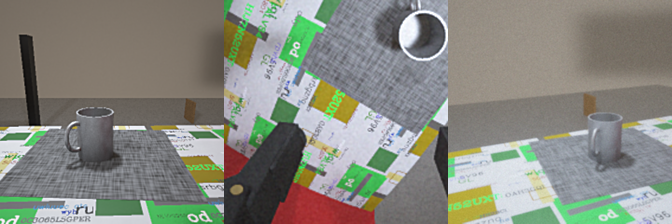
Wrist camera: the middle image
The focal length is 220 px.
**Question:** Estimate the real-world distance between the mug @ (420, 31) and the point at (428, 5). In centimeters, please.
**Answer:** I'd say 6.0 cm.

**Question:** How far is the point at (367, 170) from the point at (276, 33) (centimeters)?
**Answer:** Just about 42.6 cm.

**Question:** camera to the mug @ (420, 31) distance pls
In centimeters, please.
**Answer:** Roughly 42.4 cm from the viewpoint.

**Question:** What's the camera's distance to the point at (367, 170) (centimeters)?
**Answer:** I'd estimate 61.2 cm.

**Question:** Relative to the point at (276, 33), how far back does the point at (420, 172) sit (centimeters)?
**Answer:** by 110.7 cm

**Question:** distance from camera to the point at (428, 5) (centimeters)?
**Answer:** The depth is 40.0 cm.

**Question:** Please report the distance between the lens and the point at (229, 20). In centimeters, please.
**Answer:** I'd say 47.6 cm.

